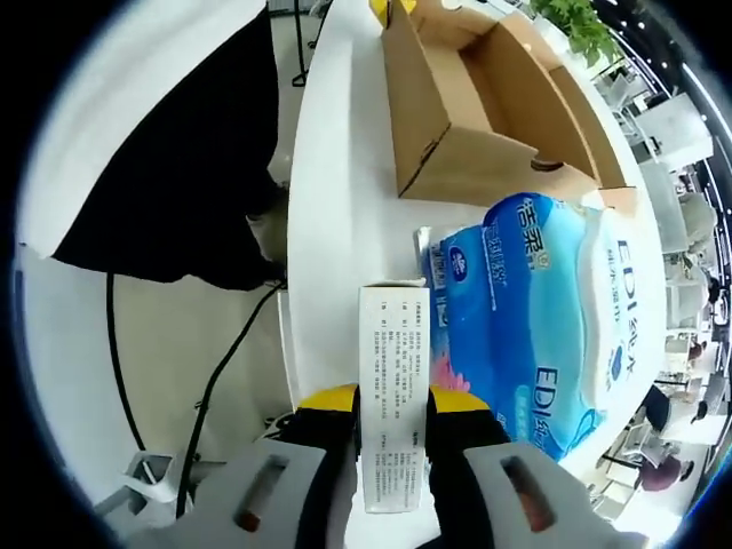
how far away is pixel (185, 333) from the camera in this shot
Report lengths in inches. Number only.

29.1

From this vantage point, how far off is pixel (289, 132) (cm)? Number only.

89.6

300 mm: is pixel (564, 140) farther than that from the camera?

No.

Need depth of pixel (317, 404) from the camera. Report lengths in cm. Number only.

8.3

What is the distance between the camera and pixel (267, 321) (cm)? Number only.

81.6

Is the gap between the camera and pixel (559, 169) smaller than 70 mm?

No.

